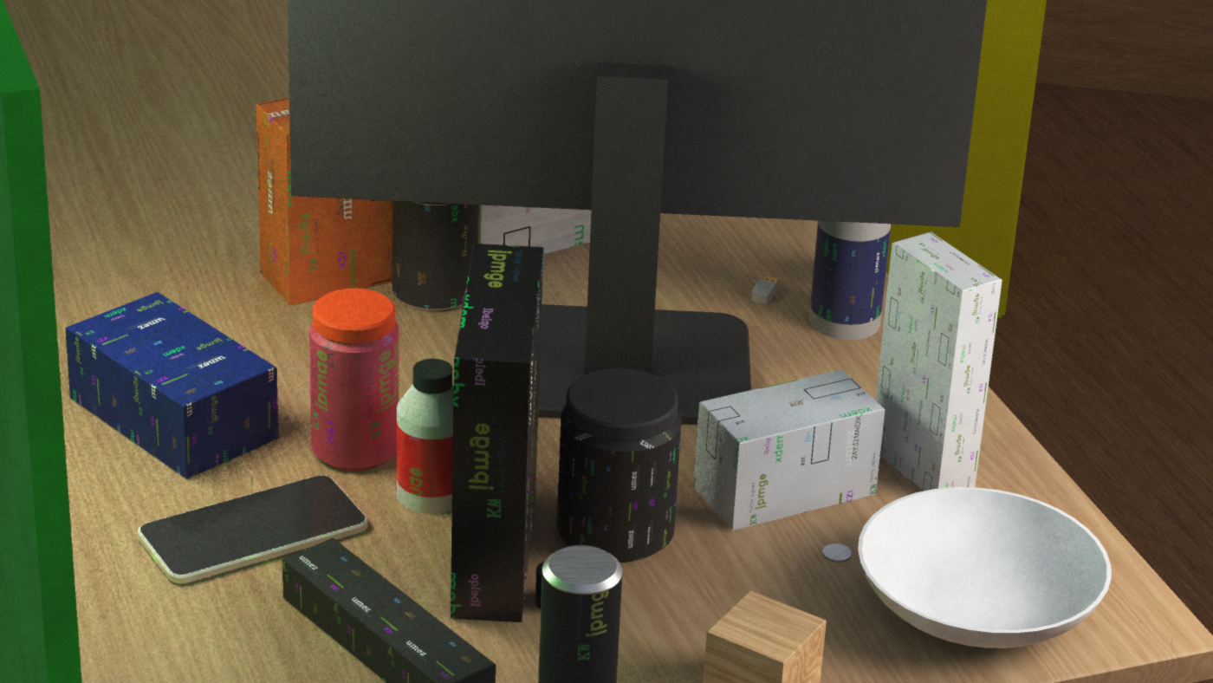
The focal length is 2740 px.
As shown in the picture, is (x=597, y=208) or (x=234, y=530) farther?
(x=597, y=208)

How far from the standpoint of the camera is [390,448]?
213.3 cm

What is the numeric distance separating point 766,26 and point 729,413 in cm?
30.2

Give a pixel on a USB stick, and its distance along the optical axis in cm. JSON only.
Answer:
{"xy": [764, 289], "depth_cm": 238.6}

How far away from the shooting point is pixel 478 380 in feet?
6.125

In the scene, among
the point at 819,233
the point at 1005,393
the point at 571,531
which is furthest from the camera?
the point at 1005,393

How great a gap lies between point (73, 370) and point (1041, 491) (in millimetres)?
774

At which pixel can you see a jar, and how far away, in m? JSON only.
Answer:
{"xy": [619, 463], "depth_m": 1.987}

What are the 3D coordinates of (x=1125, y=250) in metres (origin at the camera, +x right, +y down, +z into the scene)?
(0.790, -0.138, 4.166)

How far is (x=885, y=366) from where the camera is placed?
7.025ft

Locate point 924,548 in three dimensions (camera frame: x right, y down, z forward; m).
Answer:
(0.239, 0.155, 2.050)

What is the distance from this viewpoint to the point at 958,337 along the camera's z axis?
2053mm

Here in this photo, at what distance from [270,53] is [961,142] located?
892mm

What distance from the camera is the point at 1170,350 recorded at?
391.2 cm

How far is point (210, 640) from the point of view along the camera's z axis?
6.355ft

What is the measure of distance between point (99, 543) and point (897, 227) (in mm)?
2067

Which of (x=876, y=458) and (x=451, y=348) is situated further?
(x=451, y=348)

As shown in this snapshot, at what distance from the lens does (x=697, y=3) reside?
210.9 centimetres

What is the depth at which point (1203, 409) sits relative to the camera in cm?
377.6
